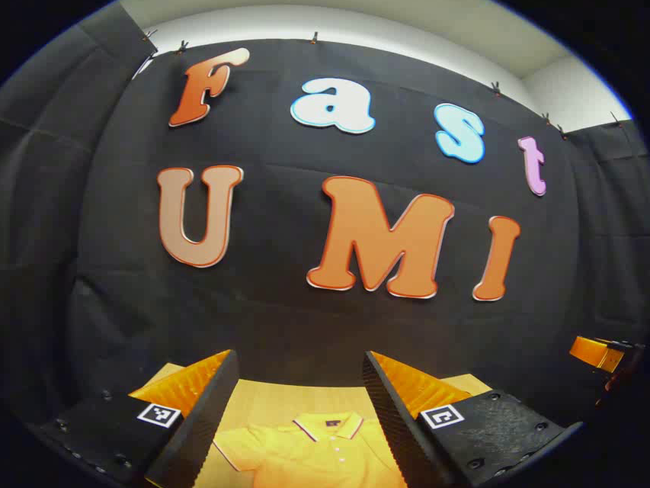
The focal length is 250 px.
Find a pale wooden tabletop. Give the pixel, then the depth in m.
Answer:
(280, 398), 0.555 m

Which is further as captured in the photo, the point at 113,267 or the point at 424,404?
the point at 113,267

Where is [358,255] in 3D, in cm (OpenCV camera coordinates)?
(8.4, 3.3, 60.5)

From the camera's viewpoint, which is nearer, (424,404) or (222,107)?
(424,404)

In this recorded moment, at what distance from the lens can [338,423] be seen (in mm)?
436

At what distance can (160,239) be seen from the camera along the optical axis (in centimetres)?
58.5

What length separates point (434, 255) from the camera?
59.7 centimetres

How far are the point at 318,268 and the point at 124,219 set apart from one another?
59.4 cm

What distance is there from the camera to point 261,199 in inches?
23.35

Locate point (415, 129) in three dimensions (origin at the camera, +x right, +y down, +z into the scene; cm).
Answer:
(25.7, -35.8, 57.3)

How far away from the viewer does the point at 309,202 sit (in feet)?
1.971

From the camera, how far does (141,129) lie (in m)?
0.529

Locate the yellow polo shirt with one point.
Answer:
(325,467)

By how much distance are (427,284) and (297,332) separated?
385mm

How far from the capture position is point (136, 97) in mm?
517

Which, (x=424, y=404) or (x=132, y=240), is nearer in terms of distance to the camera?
(x=424, y=404)

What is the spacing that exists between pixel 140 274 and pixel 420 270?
0.792 metres

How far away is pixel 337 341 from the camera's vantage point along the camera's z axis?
634 millimetres

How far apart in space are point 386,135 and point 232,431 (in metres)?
0.924
